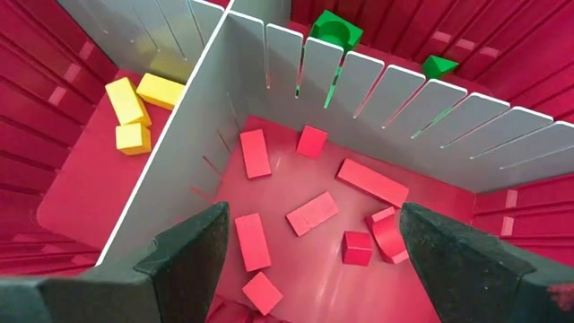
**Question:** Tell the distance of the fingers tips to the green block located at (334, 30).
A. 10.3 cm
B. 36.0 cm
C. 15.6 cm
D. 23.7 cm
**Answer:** B

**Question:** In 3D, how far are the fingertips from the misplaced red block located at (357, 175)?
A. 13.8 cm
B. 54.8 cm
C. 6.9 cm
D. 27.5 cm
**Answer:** D

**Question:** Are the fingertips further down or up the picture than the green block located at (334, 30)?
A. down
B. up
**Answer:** A

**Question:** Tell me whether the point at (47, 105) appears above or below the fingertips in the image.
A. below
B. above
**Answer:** B

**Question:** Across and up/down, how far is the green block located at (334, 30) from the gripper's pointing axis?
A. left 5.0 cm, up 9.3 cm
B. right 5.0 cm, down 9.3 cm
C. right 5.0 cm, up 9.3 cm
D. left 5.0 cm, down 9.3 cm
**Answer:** C

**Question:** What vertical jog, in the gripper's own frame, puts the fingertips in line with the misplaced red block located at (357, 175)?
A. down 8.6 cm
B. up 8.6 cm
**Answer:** A

